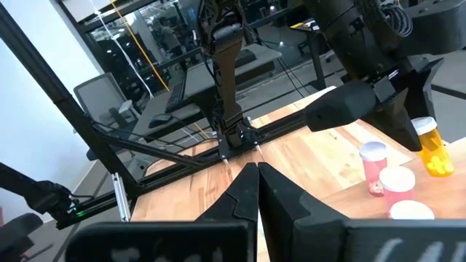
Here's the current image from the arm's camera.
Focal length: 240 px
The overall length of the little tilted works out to 2.7in.
